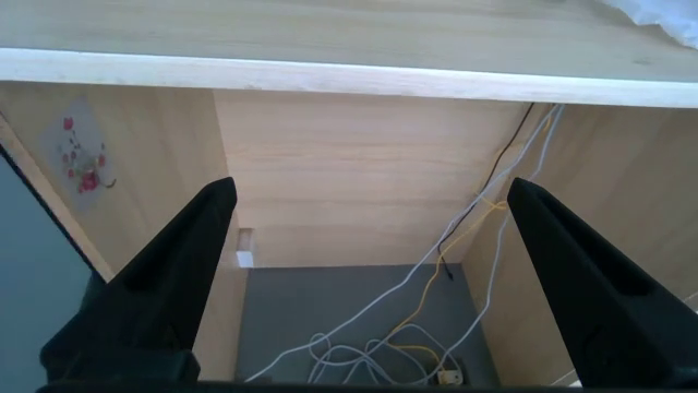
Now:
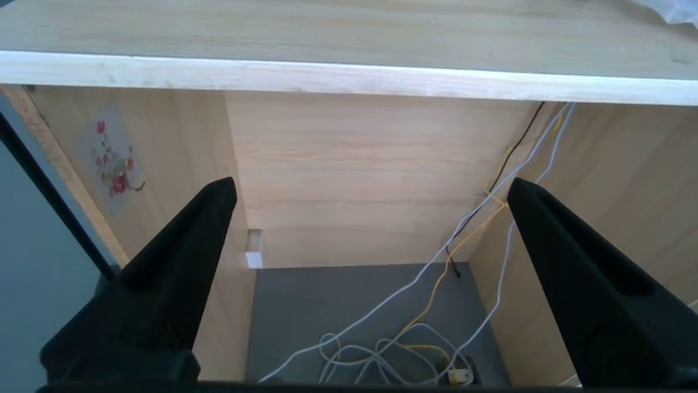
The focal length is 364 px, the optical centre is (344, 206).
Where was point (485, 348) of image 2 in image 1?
[475, 349]
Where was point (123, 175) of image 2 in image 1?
[94, 172]
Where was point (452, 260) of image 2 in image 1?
[443, 261]
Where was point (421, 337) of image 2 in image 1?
[411, 338]
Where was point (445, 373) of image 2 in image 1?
[434, 374]
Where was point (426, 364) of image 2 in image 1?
[416, 364]
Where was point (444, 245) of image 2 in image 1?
[434, 245]
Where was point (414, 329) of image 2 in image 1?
[405, 329]
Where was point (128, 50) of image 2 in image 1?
[81, 46]
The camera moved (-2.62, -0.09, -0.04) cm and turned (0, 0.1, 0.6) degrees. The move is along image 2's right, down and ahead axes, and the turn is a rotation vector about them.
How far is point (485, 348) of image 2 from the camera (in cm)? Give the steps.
In image 1: (475, 349)
Lens distortion: small
Corrected for the turn = (475, 349) rotated by (0, -0.1, -0.6) degrees = (476, 348)
Shift in x = 476 - 485 = -9 px, too small to triangulate
Depth by eye ≈ 104.8 cm
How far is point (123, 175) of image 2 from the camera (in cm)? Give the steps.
In image 1: (94, 172)
Lens distortion: small
Corrected for the turn = (94, 172) rotated by (0, -0.1, -0.6) degrees = (93, 175)
Shift in x = 93 - 123 = -30 px
Pixels from centre = 93 - 344 = -251 px
Depth = (focal length * move right - pixels from centre * move ahead) / shift = (364 * (-2.62) - (-251) * (-0.04)) / (-30) = (-953.68 - 10.04) / (-30) = -963.72 / (-30) = 32.1 cm
